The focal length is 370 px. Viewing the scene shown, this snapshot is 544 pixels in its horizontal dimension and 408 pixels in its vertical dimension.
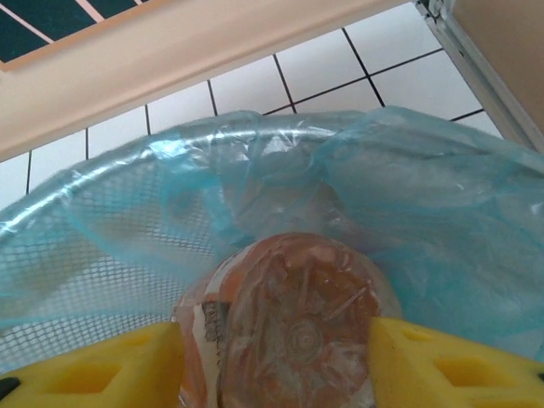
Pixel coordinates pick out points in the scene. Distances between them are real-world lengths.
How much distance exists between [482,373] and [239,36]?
53.5 cm

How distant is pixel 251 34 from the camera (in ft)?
1.72

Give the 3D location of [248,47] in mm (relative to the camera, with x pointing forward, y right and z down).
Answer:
(536, -35, -228)

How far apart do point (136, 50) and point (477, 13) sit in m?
0.45

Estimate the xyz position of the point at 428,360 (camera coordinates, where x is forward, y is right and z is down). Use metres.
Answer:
(0.069, 0.029, 0.029)

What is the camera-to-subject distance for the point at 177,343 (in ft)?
0.29

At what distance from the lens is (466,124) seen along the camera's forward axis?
40.2 cm

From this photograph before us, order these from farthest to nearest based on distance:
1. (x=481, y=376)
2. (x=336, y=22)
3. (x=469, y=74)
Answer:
(x=336, y=22) → (x=469, y=74) → (x=481, y=376)

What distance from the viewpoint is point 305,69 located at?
1.601 ft

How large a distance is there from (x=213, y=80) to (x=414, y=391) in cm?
51.3

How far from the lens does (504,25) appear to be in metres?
0.42

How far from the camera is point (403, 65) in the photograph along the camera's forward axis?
45.3 centimetres

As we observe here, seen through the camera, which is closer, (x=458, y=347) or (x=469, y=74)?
(x=458, y=347)

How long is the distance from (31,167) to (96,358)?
0.58 metres

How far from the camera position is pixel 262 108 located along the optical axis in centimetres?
48.0

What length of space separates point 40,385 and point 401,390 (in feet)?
0.22

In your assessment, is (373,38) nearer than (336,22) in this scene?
Yes

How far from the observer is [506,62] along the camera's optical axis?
43.0 cm

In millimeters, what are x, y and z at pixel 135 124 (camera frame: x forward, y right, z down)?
(524, -196, -114)

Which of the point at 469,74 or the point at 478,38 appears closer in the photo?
the point at 469,74

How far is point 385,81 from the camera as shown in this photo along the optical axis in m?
0.45

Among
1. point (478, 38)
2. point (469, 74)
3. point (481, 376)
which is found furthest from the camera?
point (478, 38)

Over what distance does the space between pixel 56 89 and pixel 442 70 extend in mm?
521
